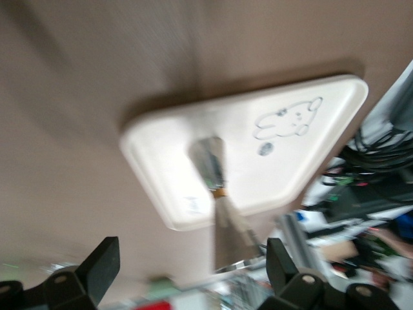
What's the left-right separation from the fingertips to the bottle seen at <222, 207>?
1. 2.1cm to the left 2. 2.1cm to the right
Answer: 2. 2.1cm to the right
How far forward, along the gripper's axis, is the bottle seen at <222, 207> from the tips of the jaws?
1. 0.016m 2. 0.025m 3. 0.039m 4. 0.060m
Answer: 3. 0.039m
